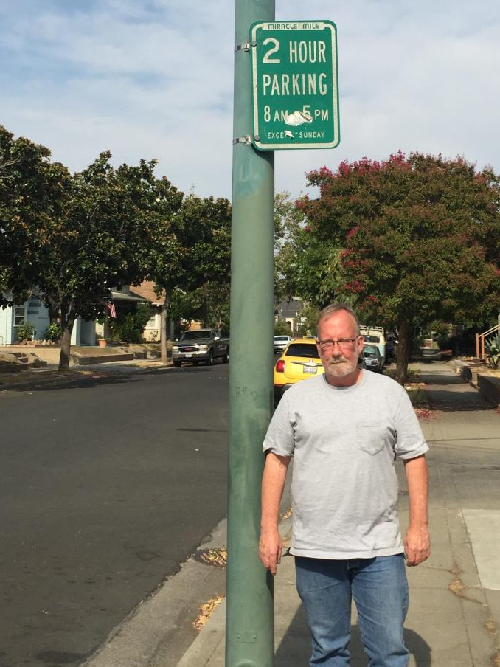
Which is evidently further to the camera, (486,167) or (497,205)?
(486,167)

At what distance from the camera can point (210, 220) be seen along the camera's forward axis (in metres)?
48.1

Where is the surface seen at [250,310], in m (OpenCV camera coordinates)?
(0.00, -0.09, 3.62)

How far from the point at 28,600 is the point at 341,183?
15.6 m

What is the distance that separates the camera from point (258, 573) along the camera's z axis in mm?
3590

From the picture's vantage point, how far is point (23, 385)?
87.7 ft

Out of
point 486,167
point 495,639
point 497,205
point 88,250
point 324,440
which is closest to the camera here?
point 324,440

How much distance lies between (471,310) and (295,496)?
14953 mm

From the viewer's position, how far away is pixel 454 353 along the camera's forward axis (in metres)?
45.9

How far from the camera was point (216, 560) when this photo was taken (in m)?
7.26

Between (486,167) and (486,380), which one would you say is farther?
(486,167)

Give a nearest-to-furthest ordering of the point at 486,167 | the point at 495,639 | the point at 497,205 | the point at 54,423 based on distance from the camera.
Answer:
the point at 495,639 → the point at 54,423 → the point at 497,205 → the point at 486,167

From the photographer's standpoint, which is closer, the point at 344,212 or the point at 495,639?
the point at 495,639

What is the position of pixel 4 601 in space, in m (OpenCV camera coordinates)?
(-1.57, 1.71, 6.03)

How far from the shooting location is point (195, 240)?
47.8 m

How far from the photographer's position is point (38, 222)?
23.5m

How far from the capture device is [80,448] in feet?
41.4

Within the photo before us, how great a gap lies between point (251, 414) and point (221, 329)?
57.1 m

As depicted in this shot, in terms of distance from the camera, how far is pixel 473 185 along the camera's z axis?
19406 mm

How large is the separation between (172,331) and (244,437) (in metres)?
58.6

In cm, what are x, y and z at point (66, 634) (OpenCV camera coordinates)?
(-108, 176, 554)

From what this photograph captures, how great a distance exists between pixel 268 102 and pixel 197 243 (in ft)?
145

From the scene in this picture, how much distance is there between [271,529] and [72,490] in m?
6.54
